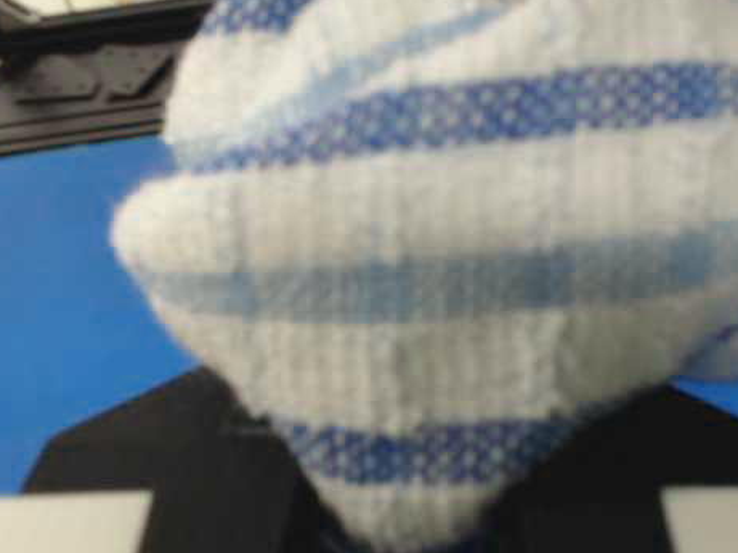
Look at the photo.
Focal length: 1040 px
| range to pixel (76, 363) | 0.52 m |
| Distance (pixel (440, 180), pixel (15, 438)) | 0.45 m |
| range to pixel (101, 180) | 0.64 m |
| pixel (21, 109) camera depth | 0.72 m |
